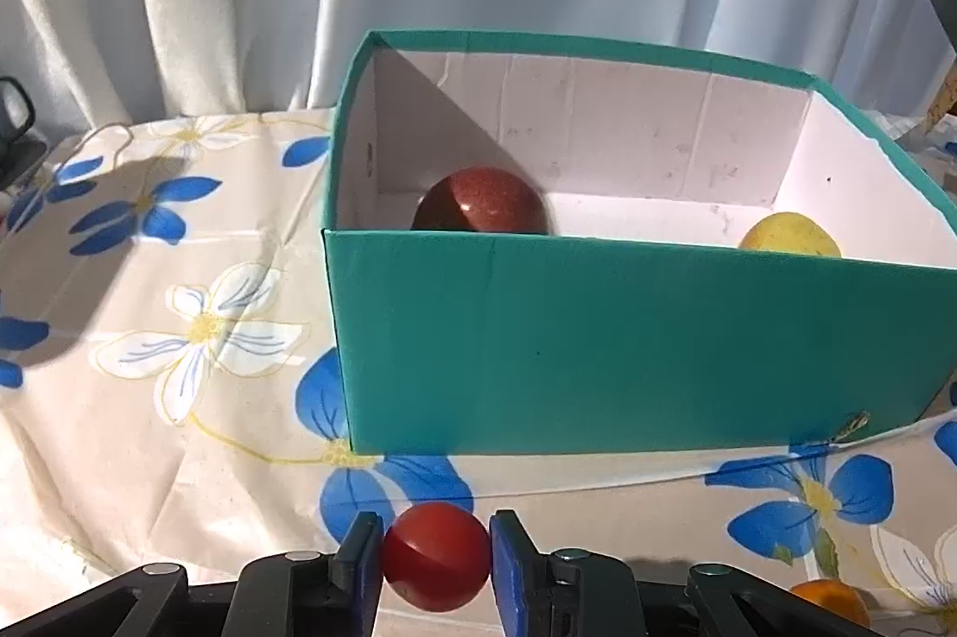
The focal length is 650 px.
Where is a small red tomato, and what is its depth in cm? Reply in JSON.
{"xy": [437, 554], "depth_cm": 12.6}
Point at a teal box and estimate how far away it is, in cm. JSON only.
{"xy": [629, 328], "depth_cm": 20.8}
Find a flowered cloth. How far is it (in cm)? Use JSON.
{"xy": [129, 394], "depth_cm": 28.3}
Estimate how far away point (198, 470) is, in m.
0.26
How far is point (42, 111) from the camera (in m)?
0.47
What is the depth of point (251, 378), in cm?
28.9
